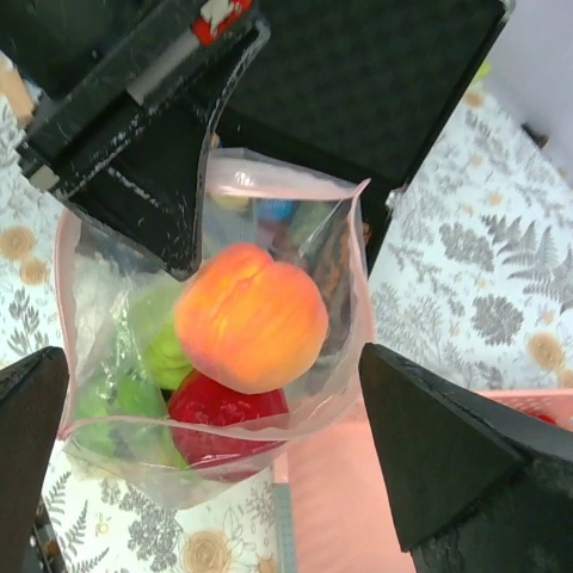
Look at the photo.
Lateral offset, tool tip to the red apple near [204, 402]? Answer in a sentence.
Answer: Measured left/right from the fingertips, the red apple near [204, 402] sits 0.5cm left.
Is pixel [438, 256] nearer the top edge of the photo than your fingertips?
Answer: Yes.
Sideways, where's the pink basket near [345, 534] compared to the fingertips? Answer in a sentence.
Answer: To line the gripper up with the pink basket near [345, 534], it needs to move 11.7cm right.
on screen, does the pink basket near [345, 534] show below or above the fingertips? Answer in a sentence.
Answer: In the frame, the pink basket near [345, 534] is below the fingertips.
